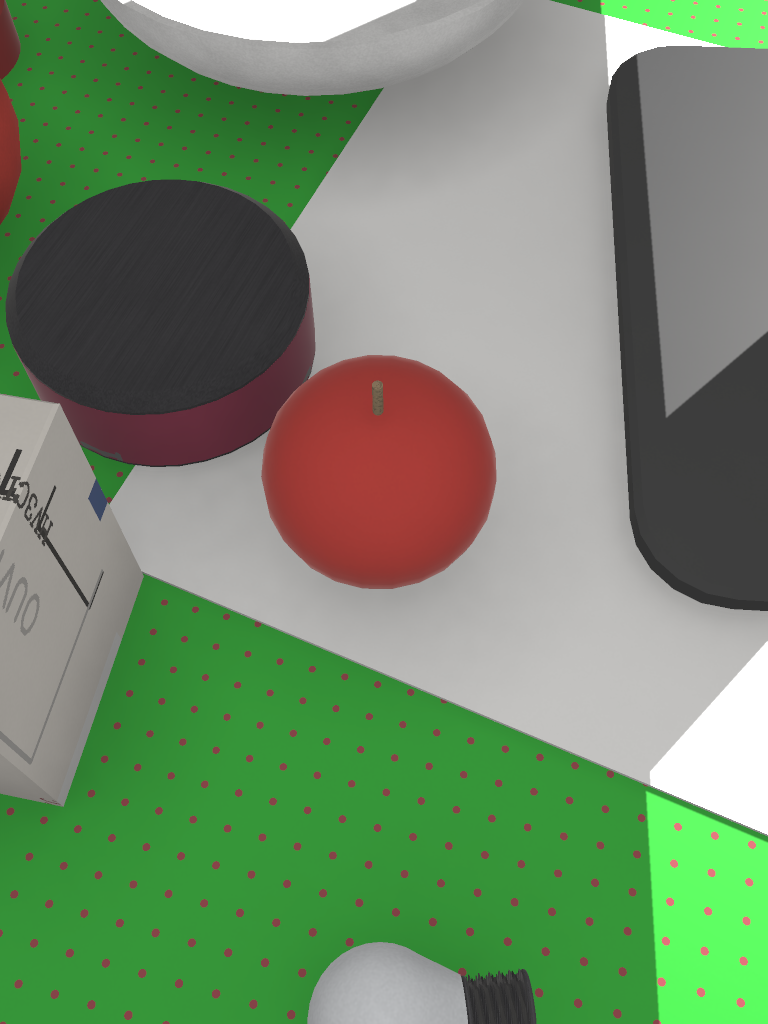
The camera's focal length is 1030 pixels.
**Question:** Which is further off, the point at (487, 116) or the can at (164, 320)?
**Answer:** point at (487, 116)

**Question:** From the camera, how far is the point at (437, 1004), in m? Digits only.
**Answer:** 0.206

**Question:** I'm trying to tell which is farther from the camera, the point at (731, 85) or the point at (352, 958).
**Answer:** point at (731, 85)

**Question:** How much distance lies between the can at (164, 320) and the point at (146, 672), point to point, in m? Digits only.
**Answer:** 0.094

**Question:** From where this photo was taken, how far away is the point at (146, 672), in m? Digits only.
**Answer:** 0.267

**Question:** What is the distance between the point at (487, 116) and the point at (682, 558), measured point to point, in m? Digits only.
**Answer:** 0.187

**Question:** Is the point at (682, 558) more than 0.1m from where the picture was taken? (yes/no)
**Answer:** Yes.

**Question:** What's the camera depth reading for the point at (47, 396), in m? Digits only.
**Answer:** 0.280

